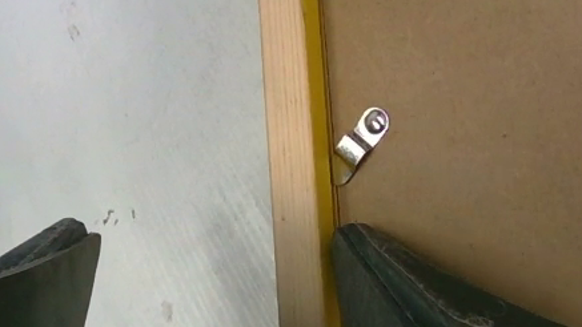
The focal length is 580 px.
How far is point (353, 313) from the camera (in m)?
0.13
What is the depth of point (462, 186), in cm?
13.3
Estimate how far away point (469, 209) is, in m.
0.13
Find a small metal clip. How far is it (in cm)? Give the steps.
Pixel: (356, 145)
Opposite edges: (336, 170), (383, 111)
Size in pixels = √((383 − 336)² + (170 − 111)²) = 75 px
Physical size ≈ 2.0 cm
Depth = focal length × physical size ÷ size in pixels = 580 × 2.0 ÷ 75 = 15.5 cm
